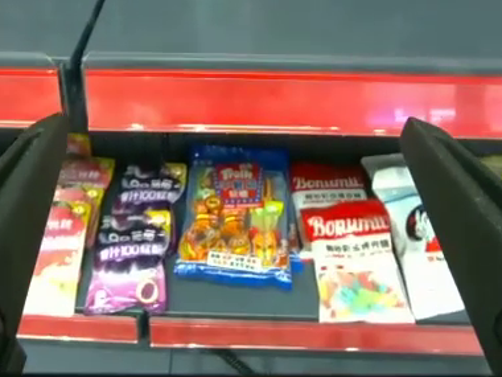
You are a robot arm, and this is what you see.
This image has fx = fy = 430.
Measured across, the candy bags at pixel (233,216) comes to 147 millimetres.
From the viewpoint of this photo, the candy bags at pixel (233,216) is 630 millimetres away.
